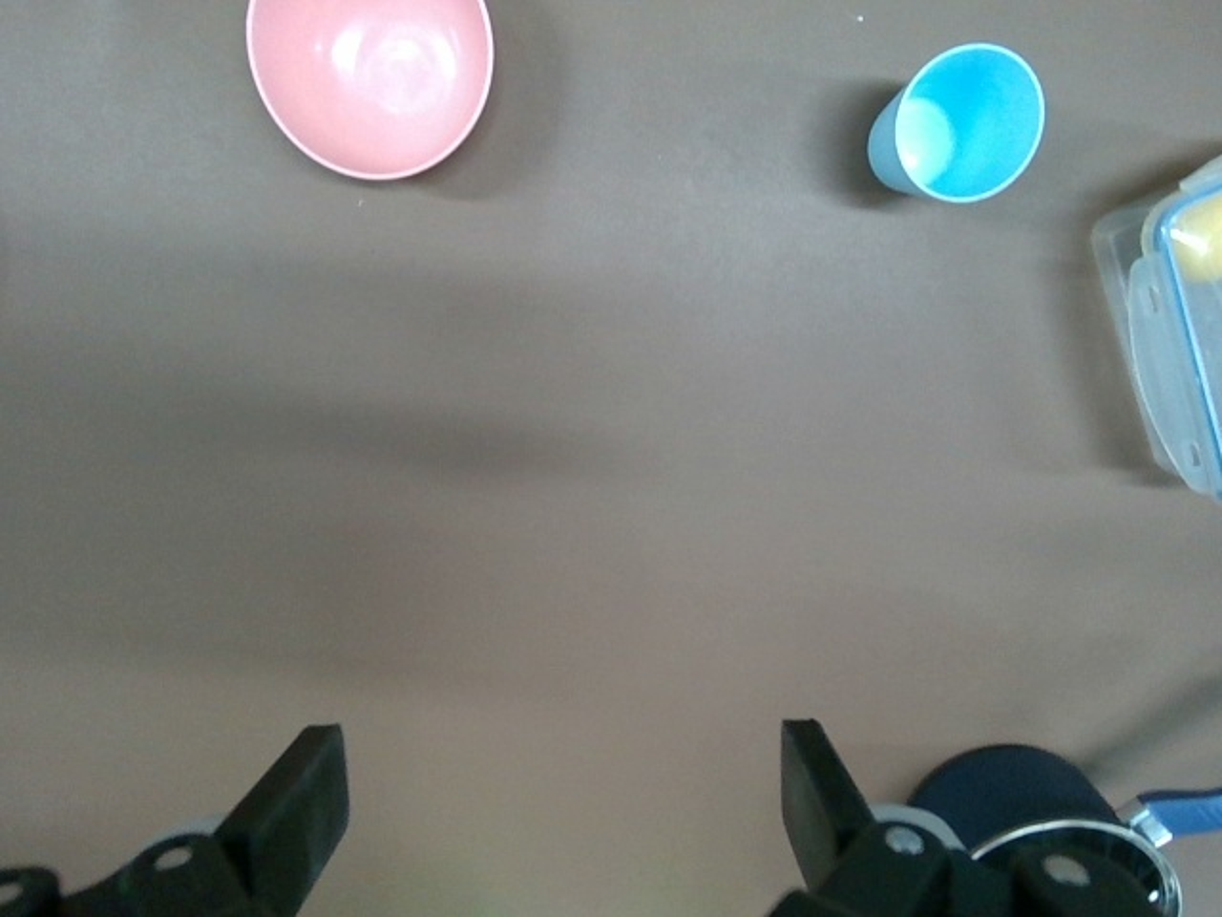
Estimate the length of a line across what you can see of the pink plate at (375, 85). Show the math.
Real size ≈ 12.8 cm
Edge pixels: (258, 89), (487, 89)
Size in pixels = 487 - 258 = 229 px
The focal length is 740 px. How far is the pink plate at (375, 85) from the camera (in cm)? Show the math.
Distance from the camera = focal length × real size / size in pixels = 740 × 12.8 / 229 = 41.4 cm
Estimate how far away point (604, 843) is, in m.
0.614
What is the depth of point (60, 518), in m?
0.540
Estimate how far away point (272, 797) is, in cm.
12.0
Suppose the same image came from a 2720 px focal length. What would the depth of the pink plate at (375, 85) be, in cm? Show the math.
Distance from the camera = focal length × real size / size in pixels = 2720 × 12.8 / 229 = 152.0 cm
